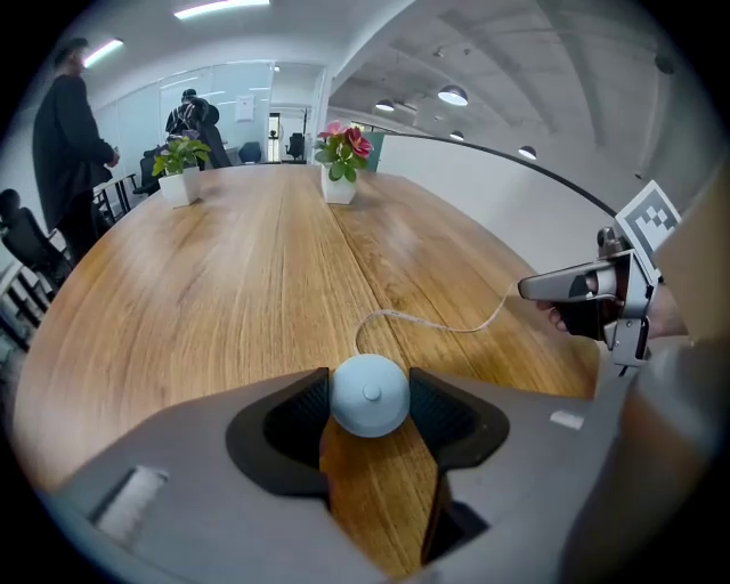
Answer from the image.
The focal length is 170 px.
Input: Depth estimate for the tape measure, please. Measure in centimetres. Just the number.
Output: 6.7
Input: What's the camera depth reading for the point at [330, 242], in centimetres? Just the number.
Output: 22.0
